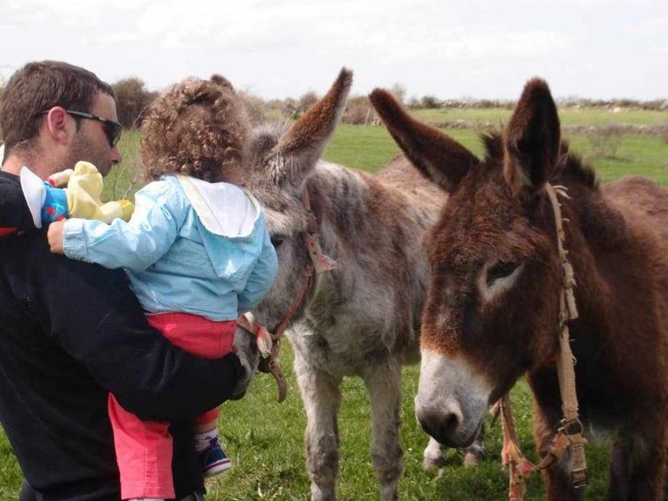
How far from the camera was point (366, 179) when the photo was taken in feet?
13.4

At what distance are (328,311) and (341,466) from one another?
187 centimetres

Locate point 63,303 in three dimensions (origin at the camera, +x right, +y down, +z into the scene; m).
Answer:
(-0.69, 0.13, 1.78)

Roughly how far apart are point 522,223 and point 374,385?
5.36 ft

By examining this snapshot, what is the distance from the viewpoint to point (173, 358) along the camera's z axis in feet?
6.09

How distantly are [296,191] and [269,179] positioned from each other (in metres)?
0.16

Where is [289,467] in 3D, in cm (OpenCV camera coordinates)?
(-31, 152, 496)

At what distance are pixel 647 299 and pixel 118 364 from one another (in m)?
2.13

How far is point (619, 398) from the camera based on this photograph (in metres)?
2.84

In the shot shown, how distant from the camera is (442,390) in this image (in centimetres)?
229

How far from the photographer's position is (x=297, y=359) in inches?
155

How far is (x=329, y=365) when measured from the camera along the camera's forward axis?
377cm

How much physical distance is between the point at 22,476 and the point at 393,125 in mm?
3793

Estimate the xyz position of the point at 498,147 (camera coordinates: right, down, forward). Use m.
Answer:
(0.62, -0.39, 2.68)

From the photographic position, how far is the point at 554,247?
8.13ft

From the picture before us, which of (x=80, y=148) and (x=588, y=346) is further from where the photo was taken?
(x=588, y=346)

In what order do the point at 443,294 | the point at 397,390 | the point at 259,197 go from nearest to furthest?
the point at 443,294, the point at 259,197, the point at 397,390

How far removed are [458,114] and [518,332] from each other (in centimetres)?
4273

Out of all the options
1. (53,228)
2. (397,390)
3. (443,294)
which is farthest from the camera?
(397,390)

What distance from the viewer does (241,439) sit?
17.7ft

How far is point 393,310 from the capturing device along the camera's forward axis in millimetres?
3685

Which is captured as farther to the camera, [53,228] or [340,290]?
[340,290]
